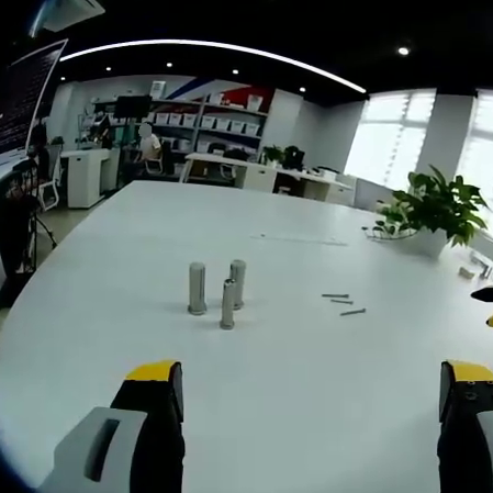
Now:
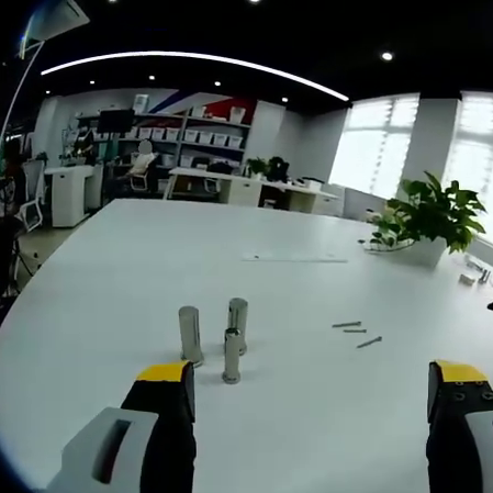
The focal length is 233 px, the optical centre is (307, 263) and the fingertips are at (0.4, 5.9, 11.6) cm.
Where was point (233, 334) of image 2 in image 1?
[230, 283]
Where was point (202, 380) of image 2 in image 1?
[203, 325]
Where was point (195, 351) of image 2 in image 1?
[200, 303]
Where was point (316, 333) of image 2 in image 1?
[309, 300]
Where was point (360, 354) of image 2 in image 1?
[344, 321]
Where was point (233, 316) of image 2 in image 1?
[233, 274]
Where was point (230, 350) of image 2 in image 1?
[227, 298]
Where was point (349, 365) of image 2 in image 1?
[335, 330]
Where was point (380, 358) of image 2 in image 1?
[363, 327]
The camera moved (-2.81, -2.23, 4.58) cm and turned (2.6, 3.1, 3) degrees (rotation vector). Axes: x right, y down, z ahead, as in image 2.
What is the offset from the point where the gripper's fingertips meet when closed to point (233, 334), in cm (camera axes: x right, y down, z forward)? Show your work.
In image 1: (230, 283)
Lens distortion: too large to triangulate
Depth by eye ~ 18.1 cm
Right of the camera ~ -6.2 cm
Down from the camera ~ 6.0 cm
Offset = (right, down, depth) - fingertips = (-6.2, 6.0, 18.1) - (0.4, 5.9, 11.6) = (-6.6, 0.1, 6.5) cm
Between the fingers? no
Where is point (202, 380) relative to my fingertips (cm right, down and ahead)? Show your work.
In image 1: (203, 325)
Lens distortion: too large to triangulate
Depth by eye ~ 18.9 cm
Right of the camera ~ -10.2 cm
Down from the camera ~ 11.4 cm
Offset = (right, down, depth) - fingertips = (-10.2, 11.4, 18.9) - (0.4, 5.9, 11.6) = (-10.6, 5.5, 7.3) cm
Between the fingers? no
